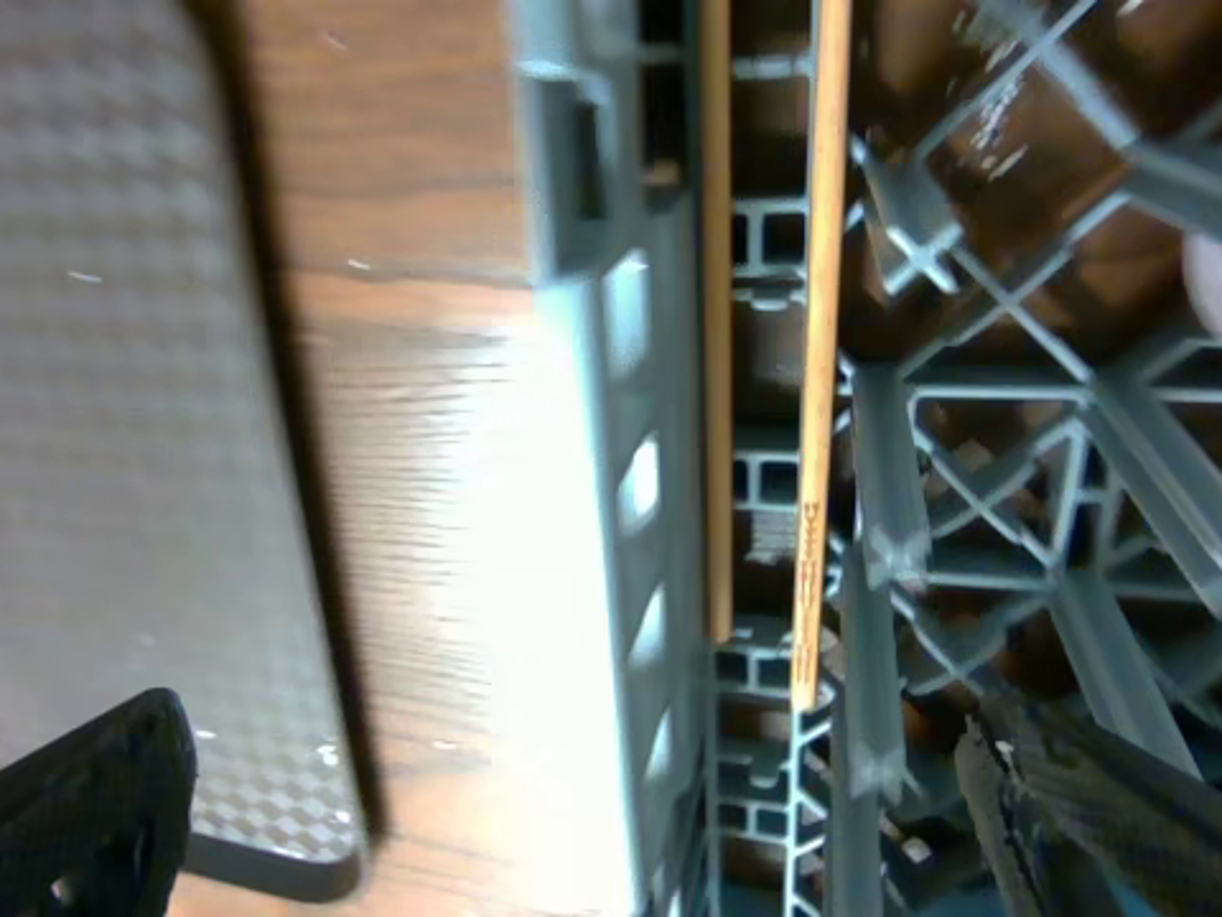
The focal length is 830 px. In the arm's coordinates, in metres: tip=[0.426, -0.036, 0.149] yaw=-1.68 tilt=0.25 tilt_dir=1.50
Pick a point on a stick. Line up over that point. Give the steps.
Stick: pixel (831, 105)
Spot straight below the gripper: (691, 401)
Offset right in the picture ≈ 0.024 m
Offset up in the picture ≈ 0.065 m
Picture right, in the arm's axes = (cos(yaw), sin(yaw)) = (cos(-1.68), sin(-1.68)) = (-0.109, -0.994)
Picture up, in the arm's axes = (-sin(yaw), cos(yaw)) = (0.994, -0.109)
Move = offset right * picture right + offset up * picture up = 0.024 * (-0.109, -0.994) + 0.065 * (0.994, -0.109) = (0.062, -0.031) m
Goal = tip + move = (0.426, -0.036) + (0.062, -0.031) = (0.488, -0.067) m
Distance to move = sqrt(0.062^2 + (-0.031)^2) = 0.069 m
Already lined up (within 0.02 m)? 0.069 >= 0.02, so no
